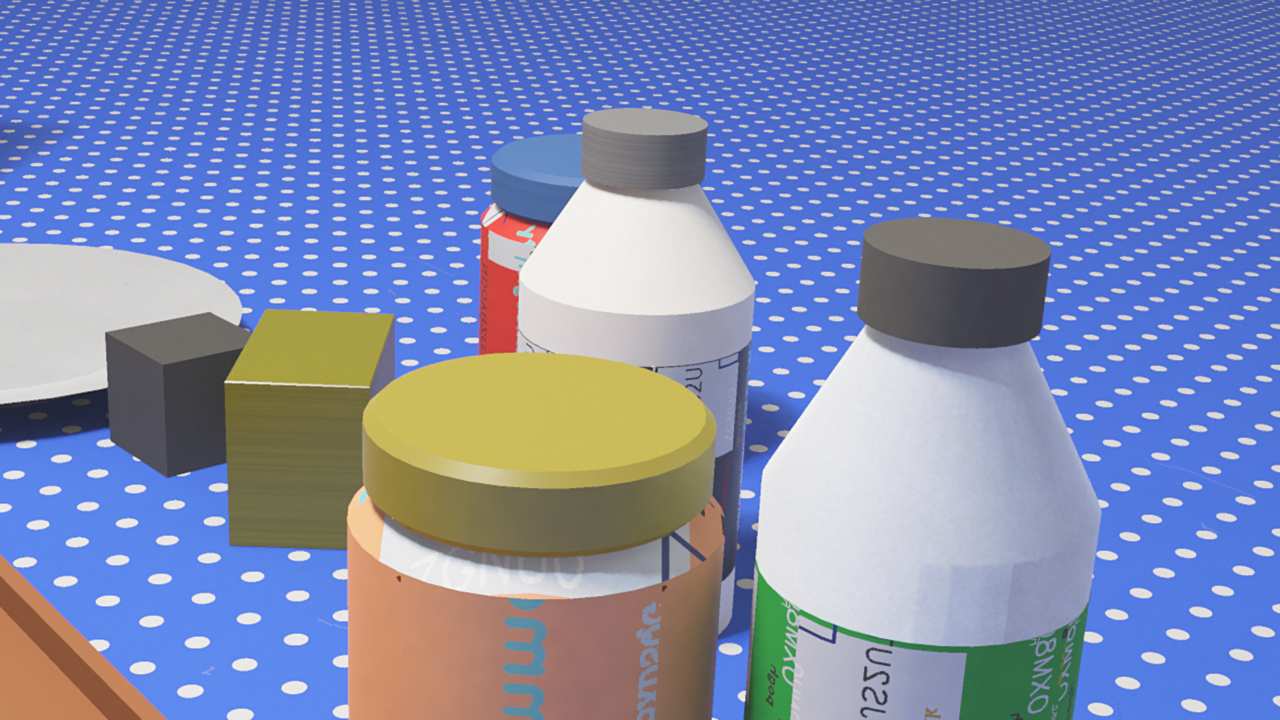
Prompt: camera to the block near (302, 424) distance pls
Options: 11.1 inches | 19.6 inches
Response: 19.6 inches

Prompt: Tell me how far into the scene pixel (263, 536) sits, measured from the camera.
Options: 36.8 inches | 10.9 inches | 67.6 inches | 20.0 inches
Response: 20.0 inches

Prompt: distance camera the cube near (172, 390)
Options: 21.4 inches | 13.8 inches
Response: 21.4 inches

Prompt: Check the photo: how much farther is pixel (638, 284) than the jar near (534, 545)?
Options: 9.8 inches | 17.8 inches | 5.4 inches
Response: 5.4 inches

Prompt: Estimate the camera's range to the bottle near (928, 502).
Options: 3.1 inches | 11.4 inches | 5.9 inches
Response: 11.4 inches

